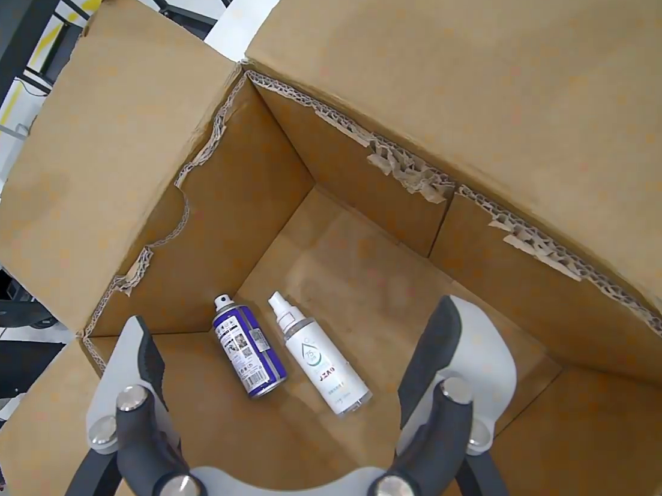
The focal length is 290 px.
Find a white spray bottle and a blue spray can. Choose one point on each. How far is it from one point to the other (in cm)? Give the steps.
White spray bottle: pixel (317, 361), depth: about 26.4 cm
Blue spray can: pixel (251, 355), depth: about 28.6 cm
Gap across the image: about 6.3 cm
Depth gap = 28.6 - 26.4 = 2.2 cm
Straight-line distance = sqrt(gap across the image^2 + depth gap^2) = sqrt(6.3^2 + 2.2^2) = 6.7 cm
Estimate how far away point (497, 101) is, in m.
0.121
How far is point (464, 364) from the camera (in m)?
0.078
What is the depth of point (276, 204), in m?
0.301
